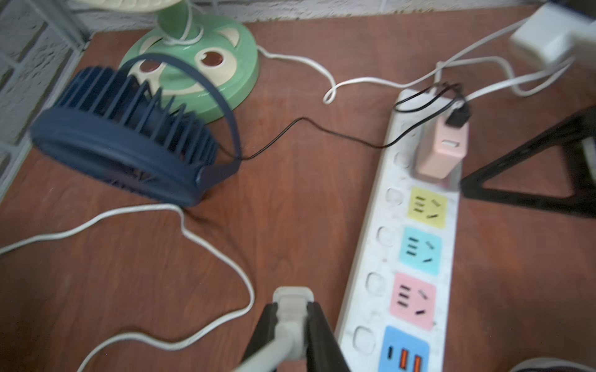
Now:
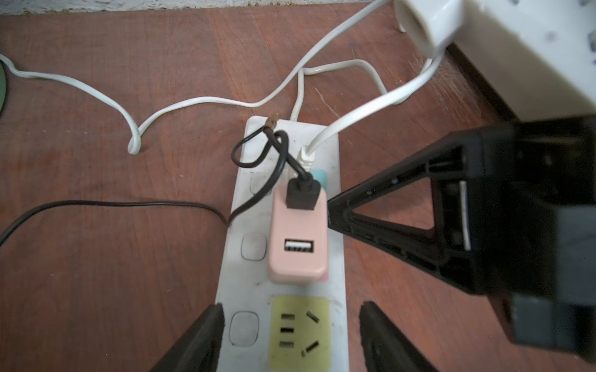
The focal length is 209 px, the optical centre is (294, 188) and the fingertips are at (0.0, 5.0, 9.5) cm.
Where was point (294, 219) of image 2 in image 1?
[449, 131]
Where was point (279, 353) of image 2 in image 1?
[413, 213]
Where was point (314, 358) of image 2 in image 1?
[434, 220]
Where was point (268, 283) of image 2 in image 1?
[410, 179]
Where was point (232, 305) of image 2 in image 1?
[387, 184]
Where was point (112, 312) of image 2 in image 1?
[313, 181]
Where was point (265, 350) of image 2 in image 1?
[406, 208]
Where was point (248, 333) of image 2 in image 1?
[396, 199]
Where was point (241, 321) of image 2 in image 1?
[392, 193]
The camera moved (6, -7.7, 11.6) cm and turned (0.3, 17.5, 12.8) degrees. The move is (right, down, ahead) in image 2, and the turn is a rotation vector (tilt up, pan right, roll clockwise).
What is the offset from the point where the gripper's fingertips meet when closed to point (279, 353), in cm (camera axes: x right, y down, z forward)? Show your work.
Same point in image 1: (413, 213)
Lens distortion: small
Corrected for the turn = (413, 213) rotated by (-0.3, -17.5, -12.8) degrees = (342, 194)
Parallax in y = 194 − 353 = -159 px
Pixels from centre = 194 − 188 = 6 px
Depth = (focal length × move down − pixels from centre × move ahead) / parallax = (209 × (-7.7) − 6 × 11.6) / (-159) = (-1609.3 − 69.6) / (-159) = -1678.9 / (-159) = 10.6 cm
Right of the camera ≈ -0.8 cm
Down from the camera ≈ 7.9 cm
From the fingertips = (right, down, depth) − fingertips = (-0.8, 7.9, 10.6) − (0.0, 5.0, 9.5) = (-0.8, 2.9, 1.1) cm
Is that point where the fingertips would close? no
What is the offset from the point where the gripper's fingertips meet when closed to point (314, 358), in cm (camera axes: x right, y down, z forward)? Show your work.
Same point in image 1: (434, 220)
Lens distortion: small
Corrected for the turn = (434, 220) rotated by (-0.3, -17.5, -12.8) degrees = (359, 196)
Parallax in y = 196 − 358 = -162 px
Pixels from centre = 196 − 188 = 8 px
Depth = (focal length × move down − pixels from centre × move ahead) / parallax = (209 × (-7.7) − 8 × 11.6) / (-162) = (-1609.3 − 92.8) / (-162) = -1702.1 / (-162) = 10.5 cm
Right of the camera ≈ 1.0 cm
Down from the camera ≈ 8.0 cm
From the fingertips = (right, down, depth) − fingertips = (1.0, 8.0, 10.5) − (0.0, 5.0, 9.5) = (1.0, 3.0, 1.0) cm
Is that point where the fingertips would close? no
